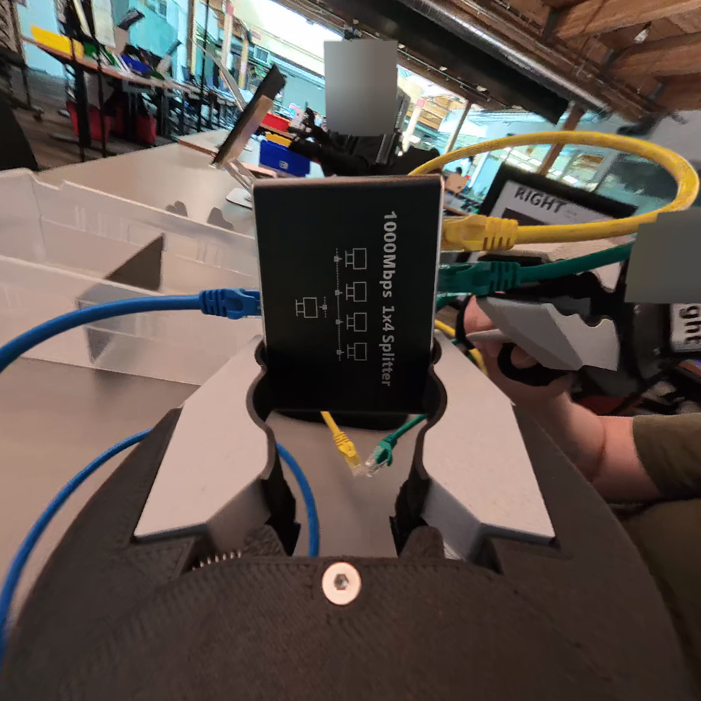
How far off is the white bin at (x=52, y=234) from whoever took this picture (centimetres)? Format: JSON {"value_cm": 40.5}
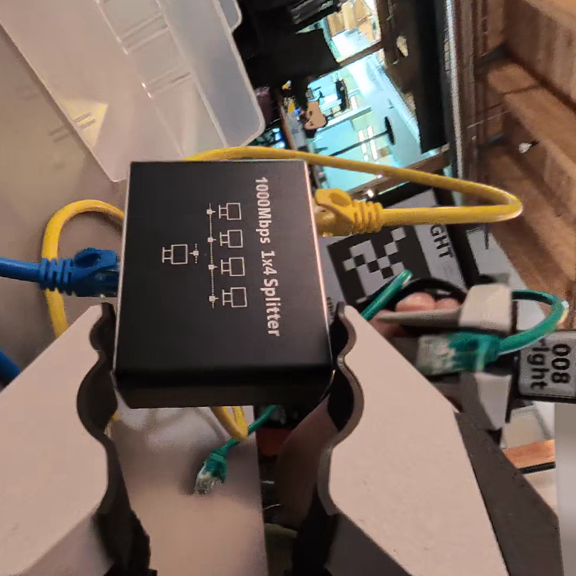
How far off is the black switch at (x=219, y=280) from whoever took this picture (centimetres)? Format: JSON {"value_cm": 12.9}
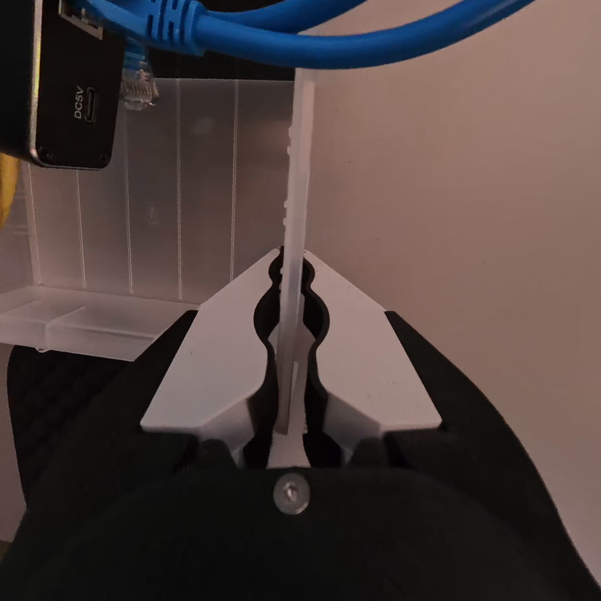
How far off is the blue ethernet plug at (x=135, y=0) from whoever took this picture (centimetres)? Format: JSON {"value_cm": 5.8}
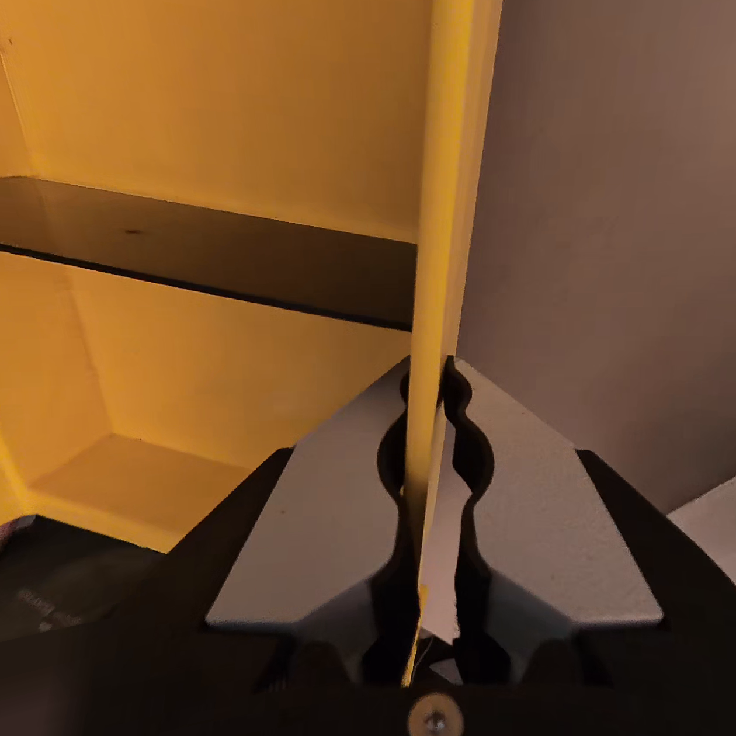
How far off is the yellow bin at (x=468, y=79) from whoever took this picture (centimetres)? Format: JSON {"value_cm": 7.8}
